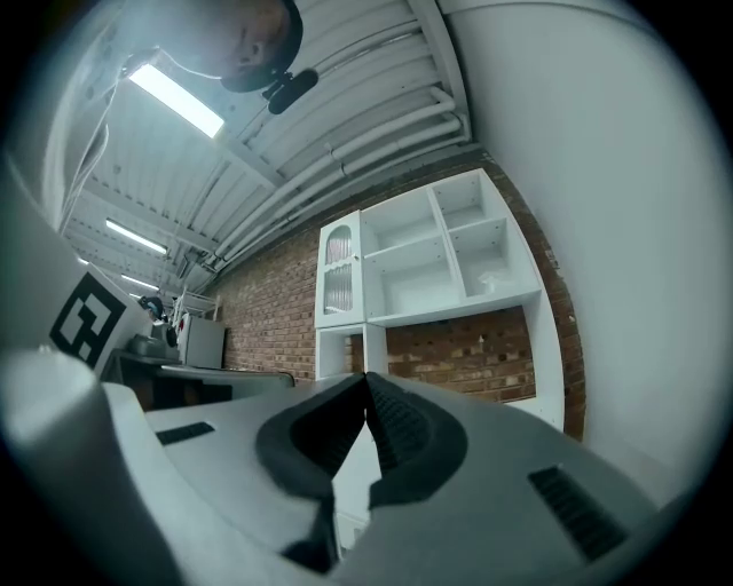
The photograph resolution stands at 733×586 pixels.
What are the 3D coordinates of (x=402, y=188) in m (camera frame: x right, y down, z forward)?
(0.324, -0.826, 1.309)

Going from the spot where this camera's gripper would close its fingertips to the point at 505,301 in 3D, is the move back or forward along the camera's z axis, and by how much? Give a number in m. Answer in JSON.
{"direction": "forward", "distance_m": 0.425}

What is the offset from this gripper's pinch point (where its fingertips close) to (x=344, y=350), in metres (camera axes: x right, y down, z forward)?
(-0.106, 0.317, 0.875)

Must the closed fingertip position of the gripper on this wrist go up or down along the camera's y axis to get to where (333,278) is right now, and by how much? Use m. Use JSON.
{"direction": "up", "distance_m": 0.101}

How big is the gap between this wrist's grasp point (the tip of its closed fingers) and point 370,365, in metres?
0.630

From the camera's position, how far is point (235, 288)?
94.34 inches

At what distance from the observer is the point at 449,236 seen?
26.14 inches

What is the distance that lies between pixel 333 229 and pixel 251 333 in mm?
1589

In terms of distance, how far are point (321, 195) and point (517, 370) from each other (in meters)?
1.990

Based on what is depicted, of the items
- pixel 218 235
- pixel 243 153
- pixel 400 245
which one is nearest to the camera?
pixel 400 245

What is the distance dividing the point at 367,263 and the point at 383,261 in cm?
8.2

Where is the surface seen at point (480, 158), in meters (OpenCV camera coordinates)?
(0.925, -1.024, 1.030)

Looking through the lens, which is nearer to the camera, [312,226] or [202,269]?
[312,226]

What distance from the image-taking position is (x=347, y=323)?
2.462 ft

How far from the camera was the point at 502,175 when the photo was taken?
90.5cm

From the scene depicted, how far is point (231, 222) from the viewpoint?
227.4 centimetres

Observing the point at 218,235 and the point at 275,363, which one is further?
the point at 218,235

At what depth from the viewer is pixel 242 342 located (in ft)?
5.974

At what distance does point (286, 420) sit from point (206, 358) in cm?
280.0

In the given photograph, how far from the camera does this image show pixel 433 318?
0.729 meters

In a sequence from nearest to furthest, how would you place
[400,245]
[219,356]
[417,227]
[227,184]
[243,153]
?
[400,245] → [417,227] → [243,153] → [227,184] → [219,356]

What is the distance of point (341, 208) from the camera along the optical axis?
1.609m

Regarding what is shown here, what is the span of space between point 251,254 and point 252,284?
0.674 meters

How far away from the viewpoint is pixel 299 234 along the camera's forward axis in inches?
73.21

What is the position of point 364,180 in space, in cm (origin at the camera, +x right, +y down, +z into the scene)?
(1.3, -99.6, 146.0)

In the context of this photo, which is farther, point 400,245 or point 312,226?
point 312,226

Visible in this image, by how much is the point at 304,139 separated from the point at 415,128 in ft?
3.421
